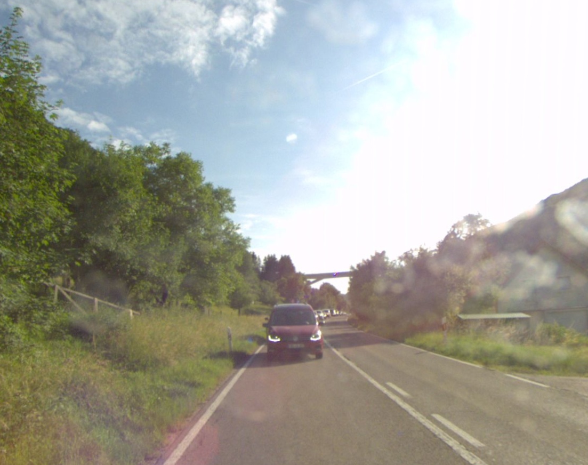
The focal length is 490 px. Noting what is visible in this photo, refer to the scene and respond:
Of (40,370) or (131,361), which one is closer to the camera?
(40,370)

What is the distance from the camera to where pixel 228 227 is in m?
36.0

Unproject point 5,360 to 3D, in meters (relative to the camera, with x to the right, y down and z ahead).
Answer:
(-5.01, 2.21, 8.03)

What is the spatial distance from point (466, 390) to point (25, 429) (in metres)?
7.51

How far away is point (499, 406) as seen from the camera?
24.6 feet

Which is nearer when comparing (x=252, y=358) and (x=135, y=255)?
(x=252, y=358)

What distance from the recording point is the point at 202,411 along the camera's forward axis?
7851mm

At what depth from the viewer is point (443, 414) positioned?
7104mm

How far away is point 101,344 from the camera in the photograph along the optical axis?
13.7 metres

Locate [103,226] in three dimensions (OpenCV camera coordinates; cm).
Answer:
(-758, -18, 1933)

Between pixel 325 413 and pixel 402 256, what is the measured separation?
93.0ft

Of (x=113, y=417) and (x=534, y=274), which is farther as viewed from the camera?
(x=534, y=274)

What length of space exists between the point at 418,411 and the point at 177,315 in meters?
18.8

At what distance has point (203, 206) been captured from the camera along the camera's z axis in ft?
105

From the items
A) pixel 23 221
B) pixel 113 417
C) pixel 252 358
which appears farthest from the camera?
pixel 252 358

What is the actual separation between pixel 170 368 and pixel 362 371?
196 inches

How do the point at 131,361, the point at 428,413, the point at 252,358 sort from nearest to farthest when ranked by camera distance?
the point at 428,413, the point at 131,361, the point at 252,358

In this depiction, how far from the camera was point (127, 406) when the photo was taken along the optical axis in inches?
274

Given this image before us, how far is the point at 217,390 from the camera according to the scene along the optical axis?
9872 millimetres

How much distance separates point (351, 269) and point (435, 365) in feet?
162

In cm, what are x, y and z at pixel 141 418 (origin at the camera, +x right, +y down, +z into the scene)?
(-216, 261, 645)

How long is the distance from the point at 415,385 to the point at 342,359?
5.76m

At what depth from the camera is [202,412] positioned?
7732mm
